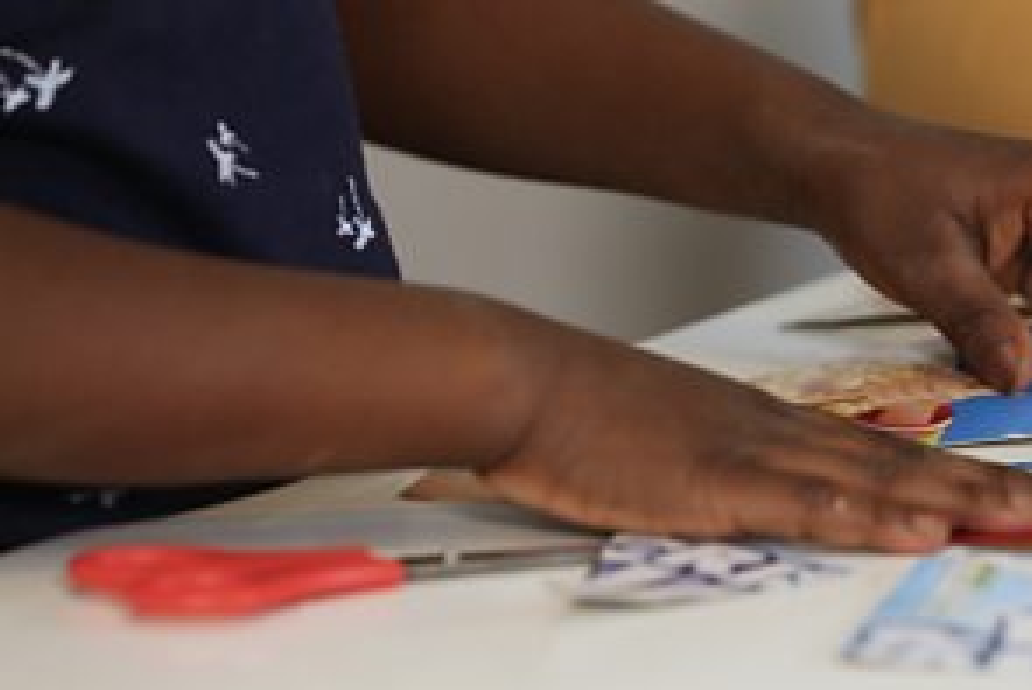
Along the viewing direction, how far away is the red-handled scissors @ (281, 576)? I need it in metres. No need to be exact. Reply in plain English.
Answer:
From the viewpoint of this photo, the red-handled scissors @ (281, 576) is 0.84 m away.
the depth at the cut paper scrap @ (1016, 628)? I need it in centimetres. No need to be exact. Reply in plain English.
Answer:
The cut paper scrap @ (1016, 628) sits 80 cm from the camera.
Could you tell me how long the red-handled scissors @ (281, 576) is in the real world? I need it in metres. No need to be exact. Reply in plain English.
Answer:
The longest side of the red-handled scissors @ (281, 576) is approximately 0.13 m.
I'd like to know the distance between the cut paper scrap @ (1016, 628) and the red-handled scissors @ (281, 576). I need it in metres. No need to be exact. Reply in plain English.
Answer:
Measured point to point, the cut paper scrap @ (1016, 628) and the red-handled scissors @ (281, 576) are 0.18 m apart.
